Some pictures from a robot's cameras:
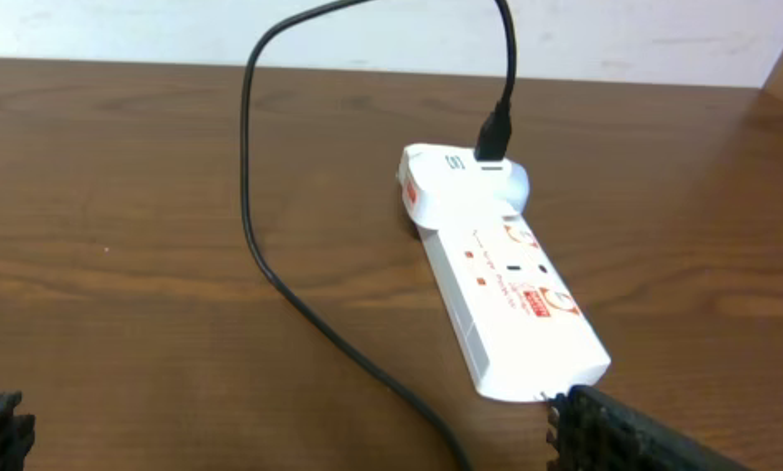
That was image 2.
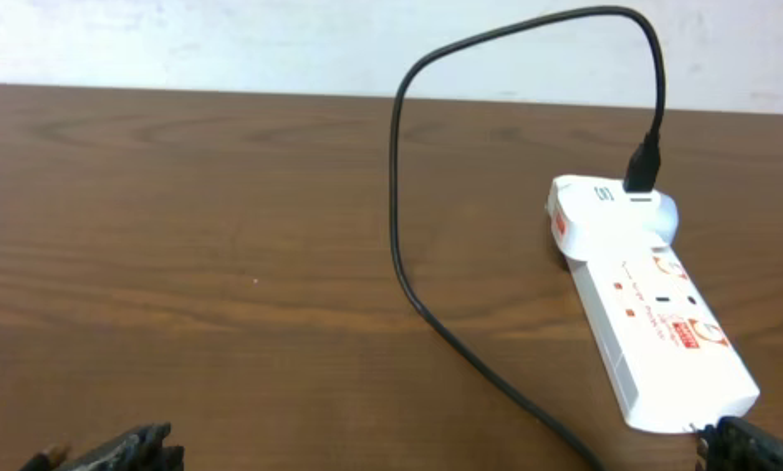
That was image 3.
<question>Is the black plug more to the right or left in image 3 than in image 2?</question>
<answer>Right</answer>
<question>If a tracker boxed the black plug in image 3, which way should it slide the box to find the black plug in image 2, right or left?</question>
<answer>Left</answer>
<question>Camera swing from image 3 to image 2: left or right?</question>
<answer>Right</answer>
